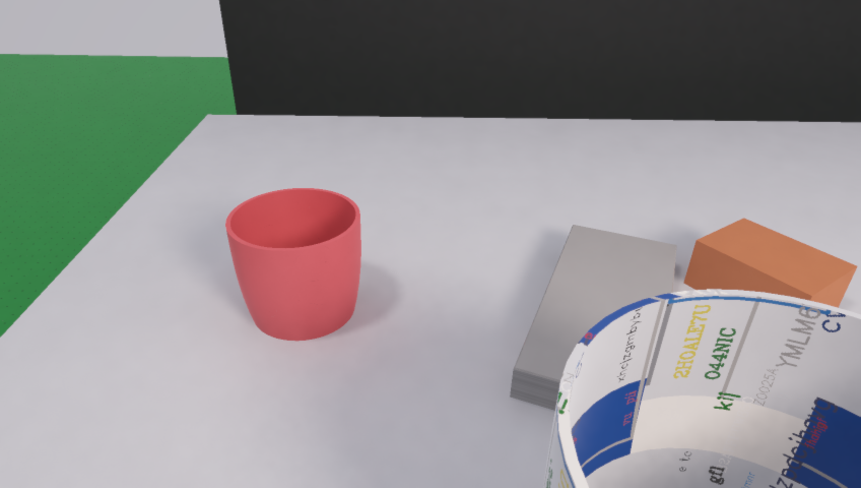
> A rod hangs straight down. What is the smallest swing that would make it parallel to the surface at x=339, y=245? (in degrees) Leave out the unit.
1
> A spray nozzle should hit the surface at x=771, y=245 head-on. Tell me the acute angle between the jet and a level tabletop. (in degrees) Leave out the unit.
90
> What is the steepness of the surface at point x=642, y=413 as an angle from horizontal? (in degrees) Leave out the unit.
87
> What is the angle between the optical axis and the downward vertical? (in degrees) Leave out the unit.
59
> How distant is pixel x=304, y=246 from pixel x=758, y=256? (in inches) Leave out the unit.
11.3
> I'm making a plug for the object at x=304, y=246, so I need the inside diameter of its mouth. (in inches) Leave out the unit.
2.7
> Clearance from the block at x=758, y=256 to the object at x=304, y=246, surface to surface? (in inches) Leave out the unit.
8.5
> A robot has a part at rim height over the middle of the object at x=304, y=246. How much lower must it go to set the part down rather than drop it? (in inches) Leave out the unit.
2.4
